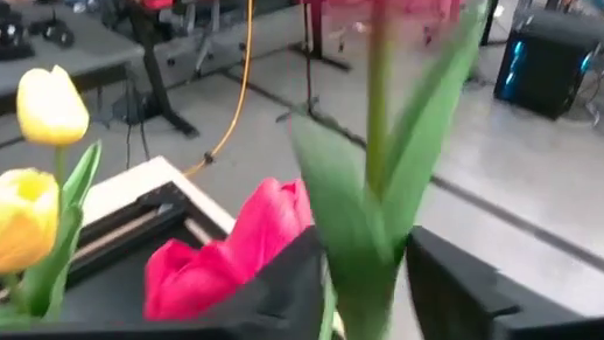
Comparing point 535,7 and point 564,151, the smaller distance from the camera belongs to point 564,151.
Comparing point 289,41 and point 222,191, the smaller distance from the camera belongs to point 222,191.
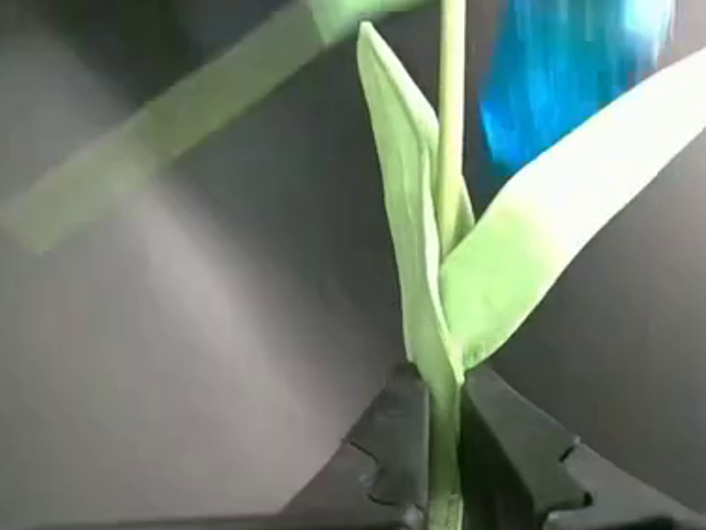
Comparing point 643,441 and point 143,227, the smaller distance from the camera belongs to point 643,441.
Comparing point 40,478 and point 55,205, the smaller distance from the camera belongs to point 40,478.
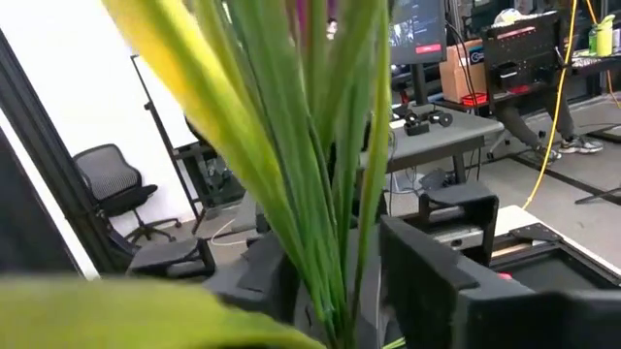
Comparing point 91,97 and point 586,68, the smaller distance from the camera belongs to point 586,68.
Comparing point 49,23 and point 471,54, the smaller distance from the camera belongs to point 471,54.
